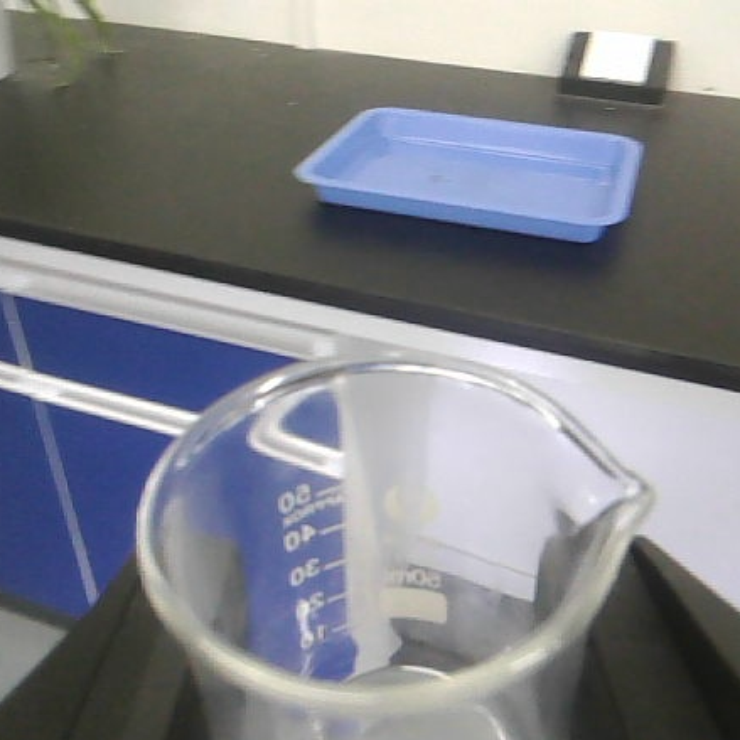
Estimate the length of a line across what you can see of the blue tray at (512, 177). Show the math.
Physical span ≈ 33.4 cm
Opposite edges: (313, 151), (634, 193)
Apparent span = √((634 - 313)² + (193 - 151)²) = 324 px
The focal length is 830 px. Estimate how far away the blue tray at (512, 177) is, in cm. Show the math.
Distance from the camera = focal length · physical span / apparent span = 830 · 33.4 / 324 = 85.6 cm
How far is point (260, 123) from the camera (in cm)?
104.6
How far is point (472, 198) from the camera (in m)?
0.874
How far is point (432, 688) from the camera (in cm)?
8.9
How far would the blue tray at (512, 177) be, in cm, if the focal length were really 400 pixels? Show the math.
Distance from the camera = focal length · physical span / apparent span = 400 · 33.4 / 324 = 41.2 cm
